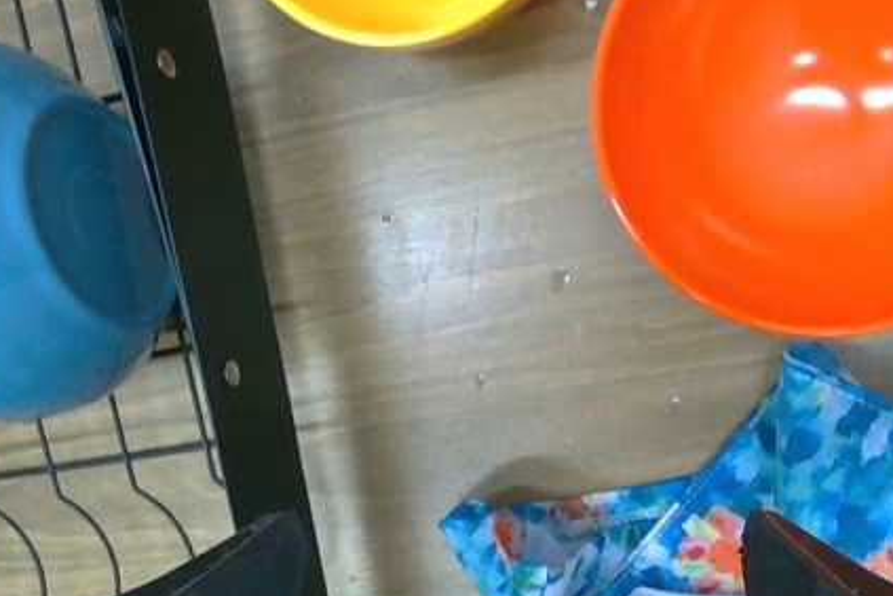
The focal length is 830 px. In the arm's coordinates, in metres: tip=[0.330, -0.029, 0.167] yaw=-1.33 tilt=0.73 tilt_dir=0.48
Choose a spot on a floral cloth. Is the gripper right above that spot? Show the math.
Floral cloth: pixel (853, 466)
Spot straight below the gripper: (625, 409)
Offset right in the picture ≈ 0.072 m
Offset up in the picture ≈ -0.008 m
Picture right, in the arm's axes = (cos(yaw), sin(yaw)) = (cos(-1.33), sin(-1.33)) = (0.238, -0.971)
Picture up, in the arm's axes = (-sin(yaw), cos(yaw)) = (0.971, 0.238)
Move = offset right × picture right + offset up × picture up = 0.072 × (0.238, -0.971) + (-0.008) × (0.971, 0.238) = (0.009, -0.072) m
New position = tip + move = (0.330, -0.029) + (0.009, -0.072) = (0.339, -0.101) m
Length of the move = √(0.009² + (-0.072)²) = 0.073 m
Lined up (within 0.02 m)? 0.073 ≥ 0.02, so no
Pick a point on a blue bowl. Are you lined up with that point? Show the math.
Blue bowl: pixel (24, 290)
Spot straight below the gripper: (625, 409)
Offset right in the picture ≈ -0.150 m
Offset up in the picture ≈ 0.044 m
Picture right, in the arm's axes = (cos(yaw), sin(yaw)) = (cos(-1.33), sin(-1.33)) = (0.238, -0.971)
Picture up, in the arm's axes = (-sin(yaw), cos(yaw)) = (0.971, 0.238)
Move = offset right × picture right + offset up × picture up = -0.150 × (0.238, -0.971) + 0.044 × (0.971, 0.238) = (0.007, 0.156) m
New position = tip + move = (0.330, -0.029) + (0.007, 0.156) = (0.337, 0.127) m
Length of the move = √(0.007² + 0.156²) = 0.156 m
Lined up (within 0.02 m)? 0.156 ≥ 0.02, so no
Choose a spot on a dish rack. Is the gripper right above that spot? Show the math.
Dish rack: pixel (5, 525)
Spot straight below the gripper: (625, 409)
Offset right in the picture ≈ -0.270 m
Offset up in the picture ≈ -0.056 m
Picture right, in the arm's axes = (cos(yaw), sin(yaw)) = (cos(-1.33), sin(-1.33)) = (0.238, -0.971)
Picture up, in the arm's axes = (-sin(yaw), cos(yaw)) = (0.971, 0.238)
Move = offset right × picture right + offset up × picture up = -0.270 × (0.238, -0.971) + (-0.056) × (0.971, 0.238) = (-0.119, 0.249) m
New position = tip + move = (0.330, -0.029) + (-0.119, 0.249) = (0.211, 0.220) m
Length of the move = √((-0.119)² + 0.249²) = 0.276 m
Lined up (within 0.02 m)? 0.276 ≥ 0.02, so no
